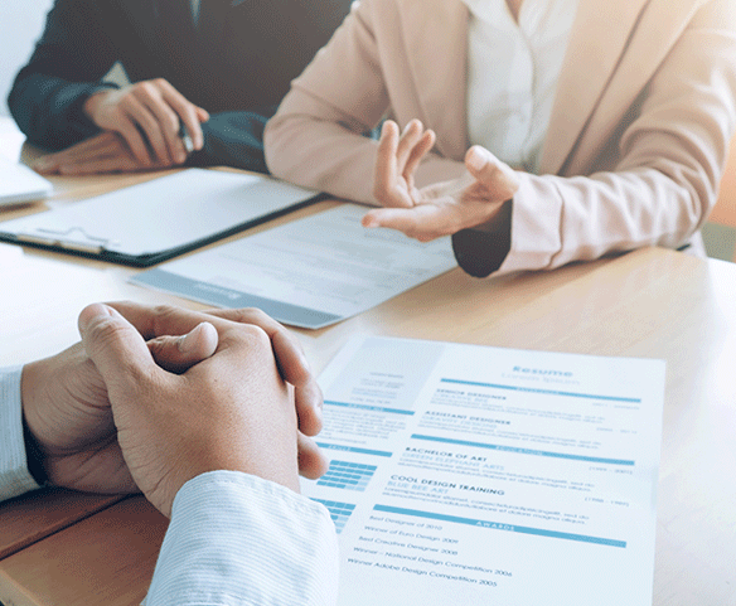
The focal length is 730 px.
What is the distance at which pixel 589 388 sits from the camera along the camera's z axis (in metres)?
0.57

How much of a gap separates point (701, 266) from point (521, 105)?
1.47ft

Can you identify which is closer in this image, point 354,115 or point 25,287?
point 25,287

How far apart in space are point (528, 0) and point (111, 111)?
74 centimetres

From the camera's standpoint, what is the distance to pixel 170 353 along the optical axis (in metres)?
0.46

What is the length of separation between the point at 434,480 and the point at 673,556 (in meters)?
0.15

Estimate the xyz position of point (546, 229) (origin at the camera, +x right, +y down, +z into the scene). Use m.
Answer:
(0.19, -0.08, 0.78)

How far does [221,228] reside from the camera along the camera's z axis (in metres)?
0.94

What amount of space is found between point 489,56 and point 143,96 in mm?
601

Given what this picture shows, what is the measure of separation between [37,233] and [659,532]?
813 mm

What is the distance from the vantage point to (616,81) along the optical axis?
985 mm

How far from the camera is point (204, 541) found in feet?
1.17

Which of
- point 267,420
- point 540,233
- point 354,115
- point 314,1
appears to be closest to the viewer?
point 267,420

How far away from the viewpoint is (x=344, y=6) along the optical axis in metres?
1.68

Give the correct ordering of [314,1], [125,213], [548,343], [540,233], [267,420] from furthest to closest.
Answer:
[314,1] > [125,213] > [540,233] > [548,343] > [267,420]

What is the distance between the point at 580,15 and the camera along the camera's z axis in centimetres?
97

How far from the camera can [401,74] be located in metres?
1.17

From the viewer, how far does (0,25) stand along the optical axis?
111 inches

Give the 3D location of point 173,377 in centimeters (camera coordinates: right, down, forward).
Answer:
(-11, 4, 43)

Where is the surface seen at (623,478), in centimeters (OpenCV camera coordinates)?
(16, 11, 46)

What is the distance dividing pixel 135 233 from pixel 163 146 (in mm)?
373

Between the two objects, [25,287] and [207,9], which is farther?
[207,9]

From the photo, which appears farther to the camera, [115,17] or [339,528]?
[115,17]
